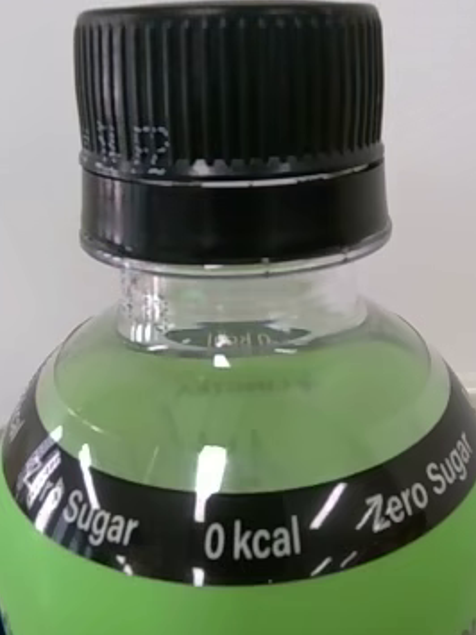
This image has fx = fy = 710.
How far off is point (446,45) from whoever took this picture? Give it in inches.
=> I'd estimate 12.1 inches.
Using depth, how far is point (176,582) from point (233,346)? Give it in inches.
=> Close to 1.0 inches.
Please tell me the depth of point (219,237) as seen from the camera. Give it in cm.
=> Depth: 7.3 centimetres.
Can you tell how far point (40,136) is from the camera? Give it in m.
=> 0.387 metres, roughly.
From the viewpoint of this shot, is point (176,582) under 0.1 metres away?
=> yes
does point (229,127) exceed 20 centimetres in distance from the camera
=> no
